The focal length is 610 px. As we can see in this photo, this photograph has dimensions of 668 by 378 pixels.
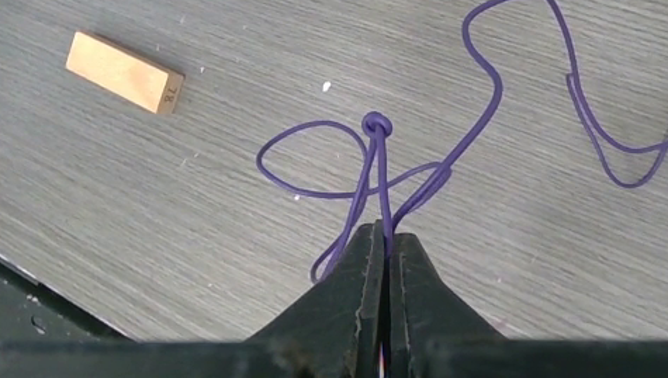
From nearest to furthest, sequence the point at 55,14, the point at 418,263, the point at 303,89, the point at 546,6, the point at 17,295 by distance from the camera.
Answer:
the point at 418,263 < the point at 546,6 < the point at 303,89 < the point at 55,14 < the point at 17,295

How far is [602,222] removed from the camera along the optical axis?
26.8 centimetres

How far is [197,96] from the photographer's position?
0.361 m

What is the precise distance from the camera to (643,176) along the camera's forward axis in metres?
0.259

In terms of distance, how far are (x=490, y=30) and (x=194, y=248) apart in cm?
20.8

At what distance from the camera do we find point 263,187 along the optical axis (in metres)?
0.345

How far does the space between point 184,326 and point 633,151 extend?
0.268 metres

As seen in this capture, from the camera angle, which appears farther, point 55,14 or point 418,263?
point 55,14

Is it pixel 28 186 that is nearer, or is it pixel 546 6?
pixel 546 6

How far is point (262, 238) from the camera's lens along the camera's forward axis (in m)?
0.348

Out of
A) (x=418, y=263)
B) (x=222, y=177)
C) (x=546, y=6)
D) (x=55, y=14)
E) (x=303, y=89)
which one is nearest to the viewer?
(x=418, y=263)

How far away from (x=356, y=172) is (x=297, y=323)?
23.5 centimetres

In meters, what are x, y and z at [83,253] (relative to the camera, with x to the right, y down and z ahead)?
(-0.157, 0.041, 0.405)

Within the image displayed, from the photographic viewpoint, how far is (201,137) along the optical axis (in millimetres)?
362

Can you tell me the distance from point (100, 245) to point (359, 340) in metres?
0.351

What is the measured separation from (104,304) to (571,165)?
0.296m

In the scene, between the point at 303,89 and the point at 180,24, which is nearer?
the point at 303,89

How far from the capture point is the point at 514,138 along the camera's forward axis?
0.284m

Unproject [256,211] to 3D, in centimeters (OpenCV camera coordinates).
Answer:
(-4.2, 1.2, 34.8)

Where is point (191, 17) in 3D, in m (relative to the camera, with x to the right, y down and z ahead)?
(-0.081, -0.100, 0.360)

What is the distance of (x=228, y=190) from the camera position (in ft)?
1.166

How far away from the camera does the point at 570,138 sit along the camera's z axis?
0.272m

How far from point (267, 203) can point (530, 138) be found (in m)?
0.148
